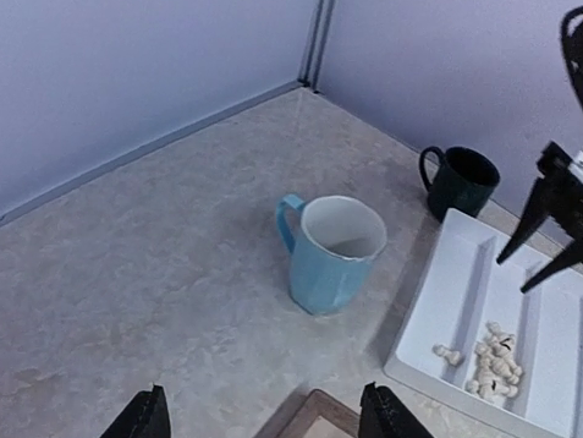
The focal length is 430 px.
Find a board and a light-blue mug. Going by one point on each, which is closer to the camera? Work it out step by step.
Board: at (323, 427), depth ~ 33.2 cm
Light-blue mug: at (331, 222), depth ~ 43.4 cm
Compare the depths: 33.2 < 43.4
Answer: board
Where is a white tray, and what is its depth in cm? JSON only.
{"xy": [467, 291], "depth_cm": 49.2}
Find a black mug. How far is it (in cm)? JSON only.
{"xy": [467, 187], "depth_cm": 53.4}
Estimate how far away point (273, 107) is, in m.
0.758
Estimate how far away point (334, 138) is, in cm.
71.0
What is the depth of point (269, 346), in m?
0.415
